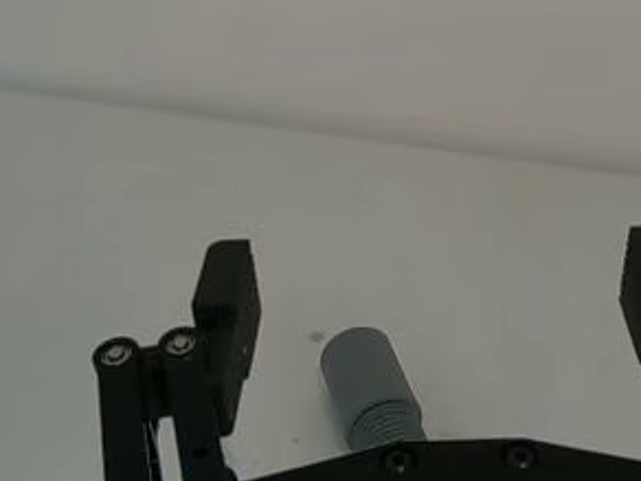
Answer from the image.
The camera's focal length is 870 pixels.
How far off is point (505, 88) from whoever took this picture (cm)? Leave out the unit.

40.0

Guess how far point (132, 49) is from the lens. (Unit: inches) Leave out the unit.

18.1

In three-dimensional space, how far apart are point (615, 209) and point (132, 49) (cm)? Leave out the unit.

26.1

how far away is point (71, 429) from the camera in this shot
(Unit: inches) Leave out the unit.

12.2

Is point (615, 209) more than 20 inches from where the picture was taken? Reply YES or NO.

NO

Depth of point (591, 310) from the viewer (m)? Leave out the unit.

0.335

